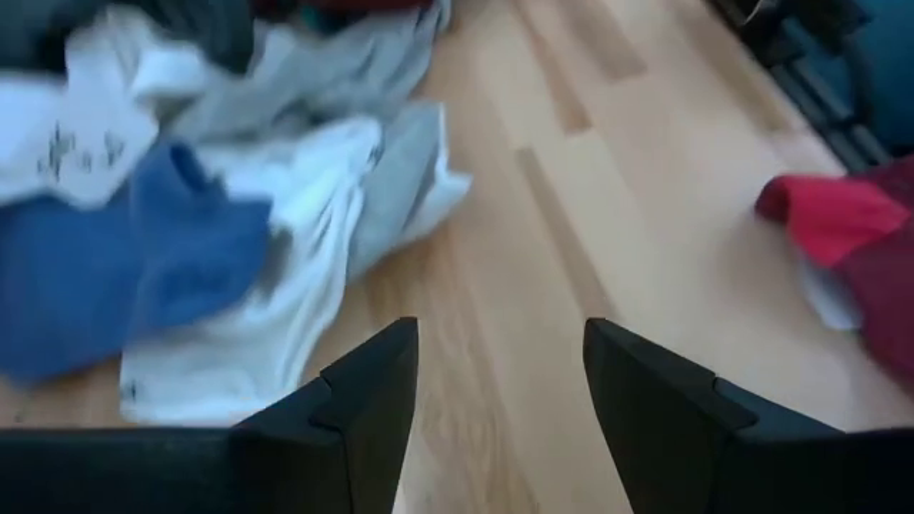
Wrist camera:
- I'm trying to aim at the white garment tag seen at <83, 147> — tell me the sideways and up/down shift. In centimeters, please.
- left: 17.5 cm, up: 3.4 cm
- How far does the hand have to reach forward to get level with the white garment tag seen at <83, 147>, in centimeters?
- 10.7 cm
